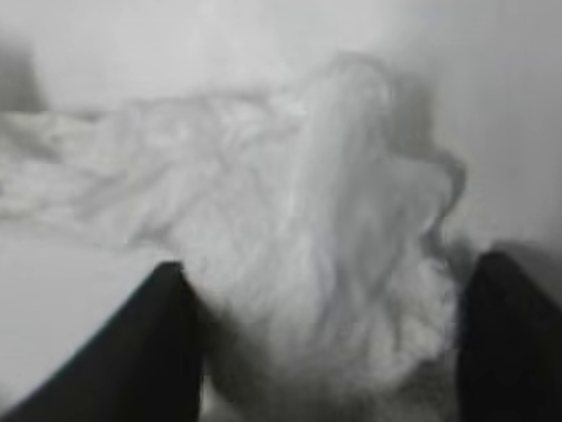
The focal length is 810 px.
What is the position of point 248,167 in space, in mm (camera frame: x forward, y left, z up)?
(113, 4, 6)

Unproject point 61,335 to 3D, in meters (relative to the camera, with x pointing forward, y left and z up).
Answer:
(0.130, 0.033, -0.019)

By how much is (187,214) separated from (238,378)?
0.02 metres

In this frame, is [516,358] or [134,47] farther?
[134,47]

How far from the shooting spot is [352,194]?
0.355 feet

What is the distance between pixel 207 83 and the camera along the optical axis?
118 mm

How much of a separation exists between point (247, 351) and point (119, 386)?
2.7 centimetres

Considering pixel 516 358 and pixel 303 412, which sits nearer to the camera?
pixel 516 358

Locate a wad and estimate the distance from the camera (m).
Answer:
[306, 224], 0.108 m

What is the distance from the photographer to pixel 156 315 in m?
0.10

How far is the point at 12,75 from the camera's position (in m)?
0.12

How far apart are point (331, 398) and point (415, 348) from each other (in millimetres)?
13

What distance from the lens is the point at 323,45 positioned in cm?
11.3

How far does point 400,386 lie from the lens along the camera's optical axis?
114 millimetres

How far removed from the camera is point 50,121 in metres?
0.12

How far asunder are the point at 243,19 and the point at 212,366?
50 mm

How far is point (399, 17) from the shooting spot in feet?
0.36
